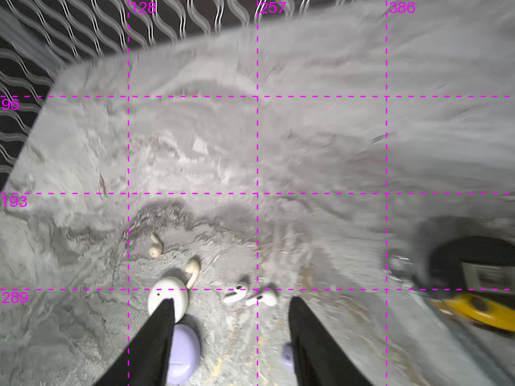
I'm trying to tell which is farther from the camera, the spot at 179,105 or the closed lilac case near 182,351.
the spot at 179,105

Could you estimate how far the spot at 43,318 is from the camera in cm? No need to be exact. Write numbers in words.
twenty-nine centimetres

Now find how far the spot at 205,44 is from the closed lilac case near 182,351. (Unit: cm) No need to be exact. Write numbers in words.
forty-five centimetres

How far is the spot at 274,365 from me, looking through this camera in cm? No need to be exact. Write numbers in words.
twenty-two centimetres

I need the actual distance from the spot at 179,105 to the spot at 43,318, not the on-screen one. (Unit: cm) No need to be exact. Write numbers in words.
thirty-seven centimetres

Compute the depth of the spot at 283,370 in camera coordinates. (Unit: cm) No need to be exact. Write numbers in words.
twenty-two centimetres

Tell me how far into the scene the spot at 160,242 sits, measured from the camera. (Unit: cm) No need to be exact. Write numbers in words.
twenty-eight centimetres

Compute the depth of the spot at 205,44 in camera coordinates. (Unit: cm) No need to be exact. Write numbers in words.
thirty-nine centimetres

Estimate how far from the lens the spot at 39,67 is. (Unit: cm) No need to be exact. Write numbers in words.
fifty centimetres

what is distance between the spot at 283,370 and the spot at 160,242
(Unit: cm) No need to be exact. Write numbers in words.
twenty centimetres

